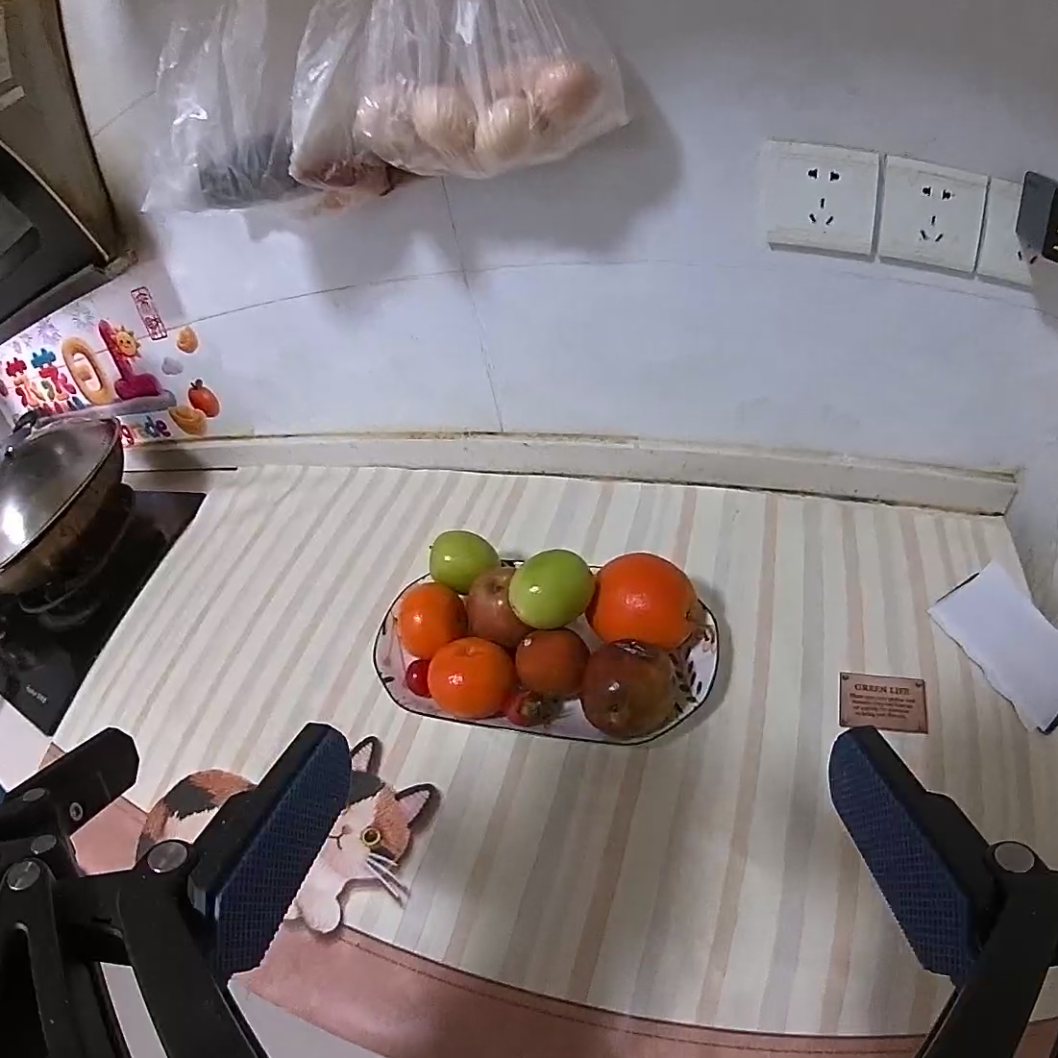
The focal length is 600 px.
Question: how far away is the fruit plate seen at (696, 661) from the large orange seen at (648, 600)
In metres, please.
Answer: 0.070 metres

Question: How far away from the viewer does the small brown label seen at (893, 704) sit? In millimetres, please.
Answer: 412 millimetres

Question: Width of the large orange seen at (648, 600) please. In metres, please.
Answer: 0.074 metres

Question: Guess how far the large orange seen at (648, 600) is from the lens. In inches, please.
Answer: 16.3 inches

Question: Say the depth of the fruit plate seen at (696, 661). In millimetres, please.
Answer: 443 millimetres

